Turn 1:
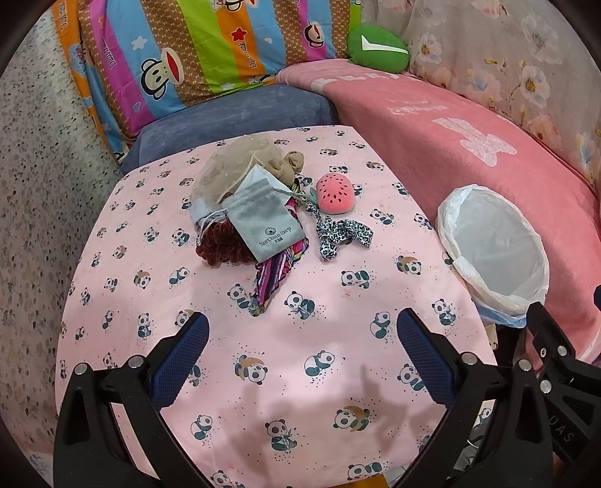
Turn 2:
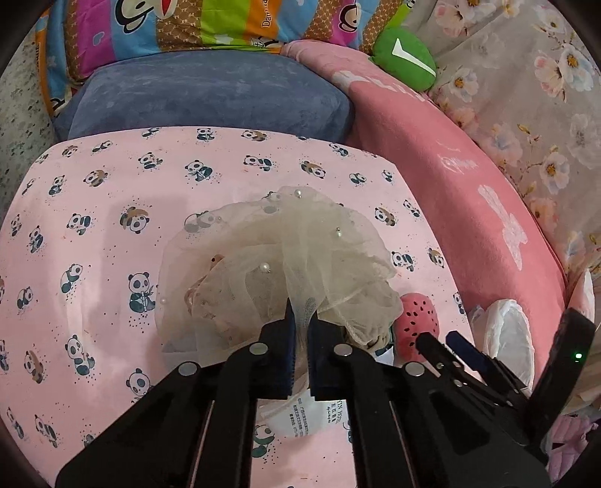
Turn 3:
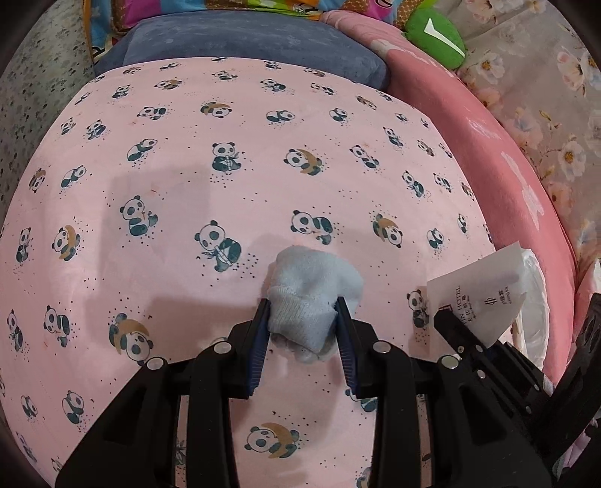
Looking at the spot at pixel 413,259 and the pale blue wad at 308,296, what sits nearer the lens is the pale blue wad at 308,296.
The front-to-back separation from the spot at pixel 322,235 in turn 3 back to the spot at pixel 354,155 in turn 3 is 5.1 centimeters.
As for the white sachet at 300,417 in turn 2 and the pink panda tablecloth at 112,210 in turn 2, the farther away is the pink panda tablecloth.
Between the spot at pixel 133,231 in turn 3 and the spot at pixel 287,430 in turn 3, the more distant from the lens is the spot at pixel 133,231 in turn 3.
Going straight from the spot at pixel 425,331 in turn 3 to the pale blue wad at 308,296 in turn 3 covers 13.9 centimeters.
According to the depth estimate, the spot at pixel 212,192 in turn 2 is 22.8 centimeters from the camera.
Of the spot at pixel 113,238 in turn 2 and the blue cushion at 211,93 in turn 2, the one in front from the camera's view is the spot at pixel 113,238 in turn 2.
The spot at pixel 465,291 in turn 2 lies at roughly 41.0 centimeters from the camera.
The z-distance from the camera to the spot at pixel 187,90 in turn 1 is 73.5 centimeters.
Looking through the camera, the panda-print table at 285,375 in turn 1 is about 20.9 centimeters away.
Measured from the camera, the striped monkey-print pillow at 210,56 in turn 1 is 66.1 centimeters away.
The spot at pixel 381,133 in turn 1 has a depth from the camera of 58.5 centimeters.
